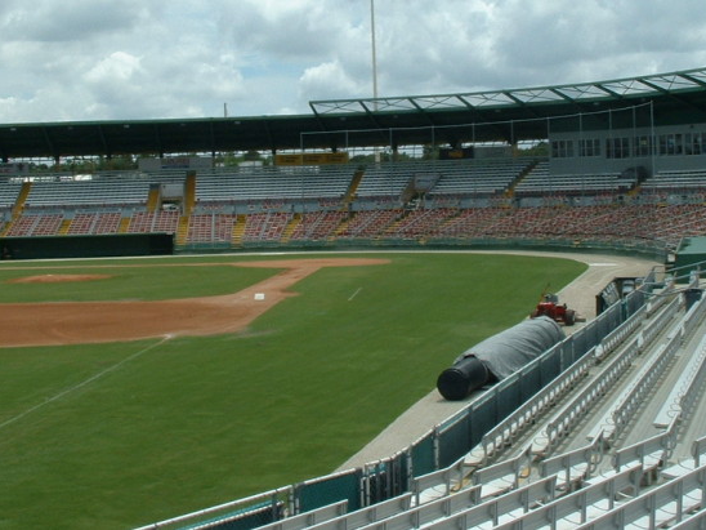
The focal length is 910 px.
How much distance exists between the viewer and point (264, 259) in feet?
208

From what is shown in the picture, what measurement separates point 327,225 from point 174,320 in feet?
133

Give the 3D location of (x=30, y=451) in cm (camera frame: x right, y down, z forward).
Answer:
(-615, 356, 1758)

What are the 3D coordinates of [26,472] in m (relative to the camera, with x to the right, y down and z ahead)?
(-5.76, 3.67, 16.30)

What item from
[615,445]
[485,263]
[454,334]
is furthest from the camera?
[485,263]

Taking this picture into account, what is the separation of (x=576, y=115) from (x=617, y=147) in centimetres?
650

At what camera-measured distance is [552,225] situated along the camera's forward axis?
63975mm

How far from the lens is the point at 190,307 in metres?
38.7

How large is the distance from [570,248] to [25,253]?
43427mm

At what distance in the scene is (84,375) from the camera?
24878 mm

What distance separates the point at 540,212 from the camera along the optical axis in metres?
68.0

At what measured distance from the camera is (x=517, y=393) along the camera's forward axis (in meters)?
17.4

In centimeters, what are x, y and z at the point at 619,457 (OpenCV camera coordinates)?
(307, 222, 1035)

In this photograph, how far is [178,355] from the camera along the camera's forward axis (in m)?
27.6

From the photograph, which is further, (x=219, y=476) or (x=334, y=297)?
(x=334, y=297)

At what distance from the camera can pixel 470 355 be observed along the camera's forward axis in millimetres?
20663

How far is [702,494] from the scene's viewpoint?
29.9ft

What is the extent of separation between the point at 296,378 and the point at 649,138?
2136 inches

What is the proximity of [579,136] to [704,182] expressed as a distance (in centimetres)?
1293

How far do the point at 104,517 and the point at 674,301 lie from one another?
16.6 metres

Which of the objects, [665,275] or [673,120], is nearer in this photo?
[665,275]

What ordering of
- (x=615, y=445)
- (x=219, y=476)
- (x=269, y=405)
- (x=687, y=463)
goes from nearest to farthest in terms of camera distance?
(x=687, y=463) < (x=615, y=445) < (x=219, y=476) < (x=269, y=405)

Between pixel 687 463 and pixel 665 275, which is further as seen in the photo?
pixel 665 275
